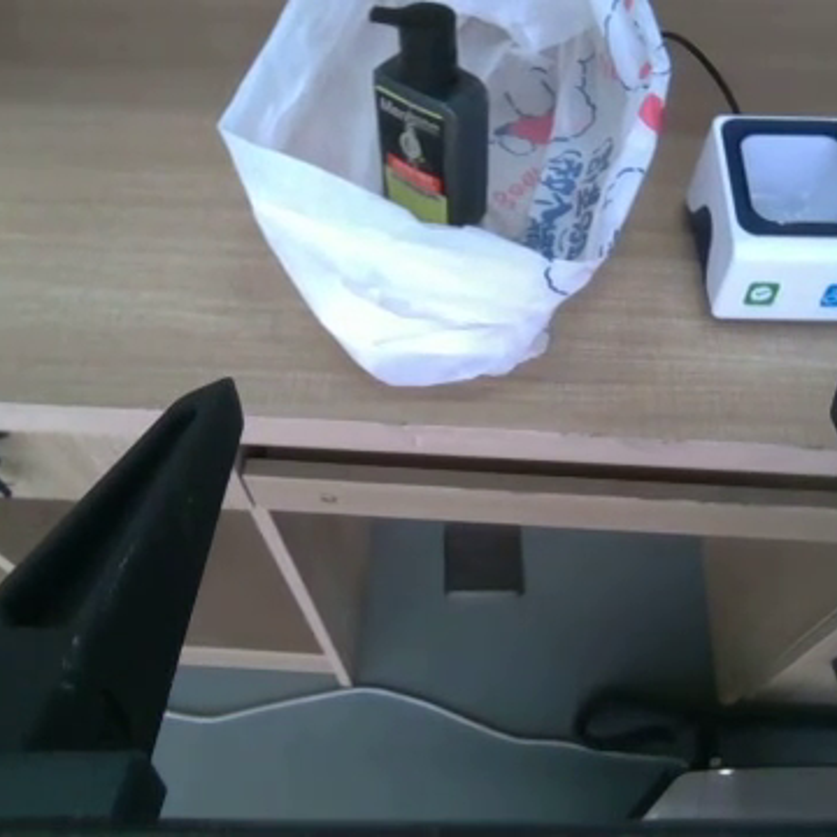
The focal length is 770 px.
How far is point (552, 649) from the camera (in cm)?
105.4
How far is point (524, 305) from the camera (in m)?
0.39
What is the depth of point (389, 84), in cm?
41.6
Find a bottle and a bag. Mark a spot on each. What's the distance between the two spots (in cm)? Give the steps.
Bottle: pixel (428, 91), depth ≈ 40.6 cm
Bag: pixel (433, 298), depth ≈ 38.5 cm
Offset in the image plane ≈ 11.5 cm
Depth offset = 40.6 - 38.5 = 2.1 cm
Straight-line distance = √(offset in the image plane² + depth offset²) = √(11.5² + 2.1²) = 11.7 cm
